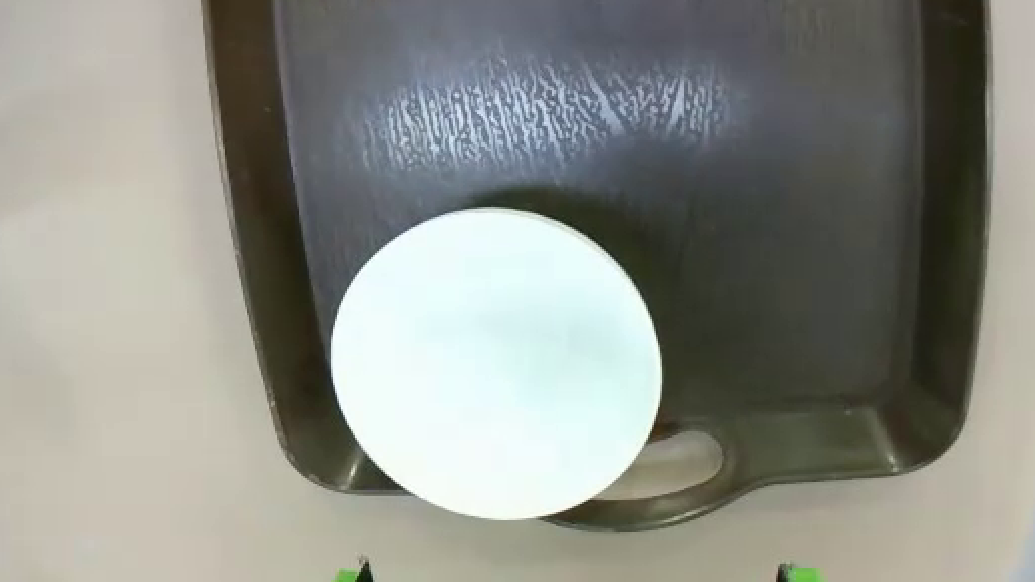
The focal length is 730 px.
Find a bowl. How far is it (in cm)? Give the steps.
Location: (496, 366)
Edges: (347, 288), (647, 438)
Span in pixels = √((647 - 347)² + (438 - 288)²) = 335 px
Physical span ≈ 11.2 cm
Distance from the camera = focal length · physical span / span in pixels = 730 · 11.2 / 335 = 24.4 cm
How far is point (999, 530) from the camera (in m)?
0.320
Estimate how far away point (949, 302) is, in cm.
26.0
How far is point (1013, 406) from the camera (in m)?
0.292
